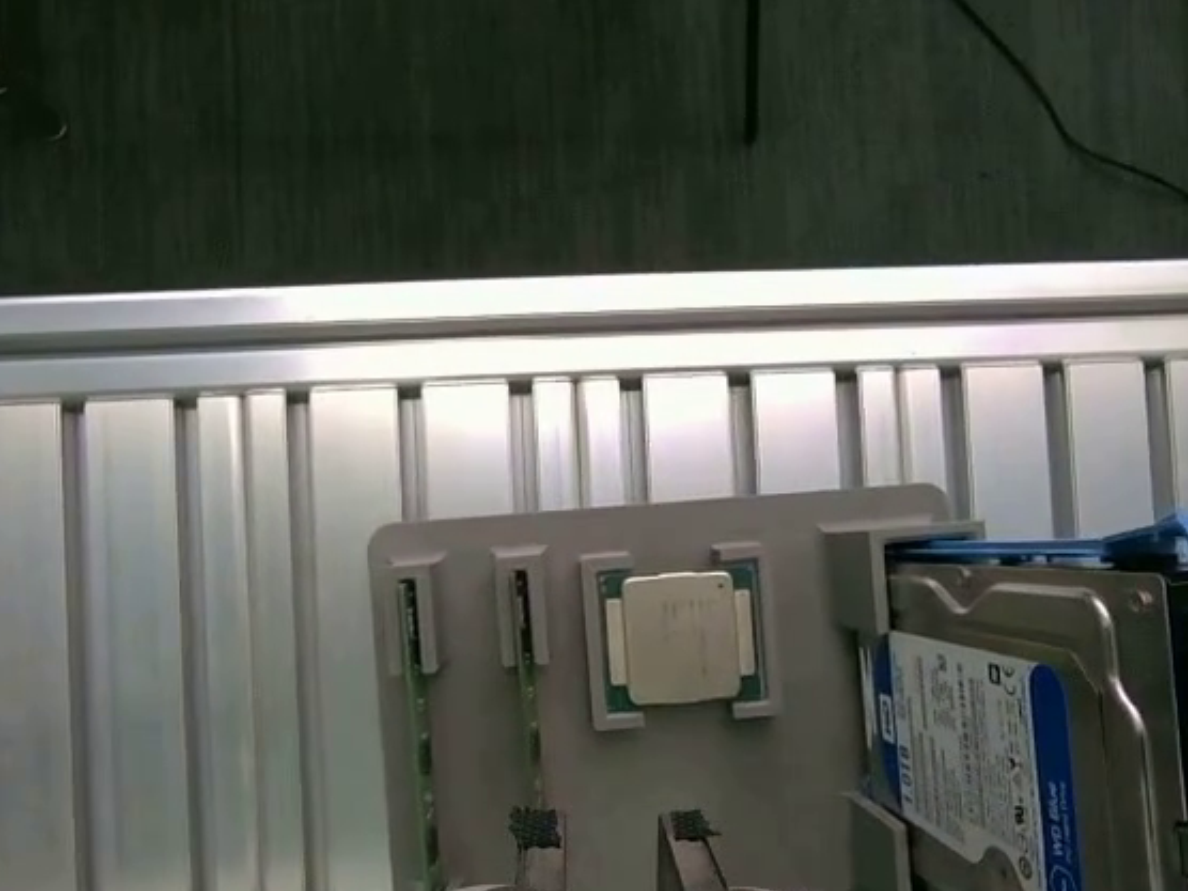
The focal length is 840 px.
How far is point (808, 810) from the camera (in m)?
0.296
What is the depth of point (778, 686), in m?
0.286
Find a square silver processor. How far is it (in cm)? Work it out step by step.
Location: (680, 616)
Endpoints: (676, 573), (686, 701)
Span in pixels = √((686 − 676)² + (701 − 573)²) = 128 px
Physical span ≈ 4.3 cm
Depth = focal length × physical span / span in pixels = 840 × 4.3 / 128 = 28.2 cm
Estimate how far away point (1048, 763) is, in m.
0.188
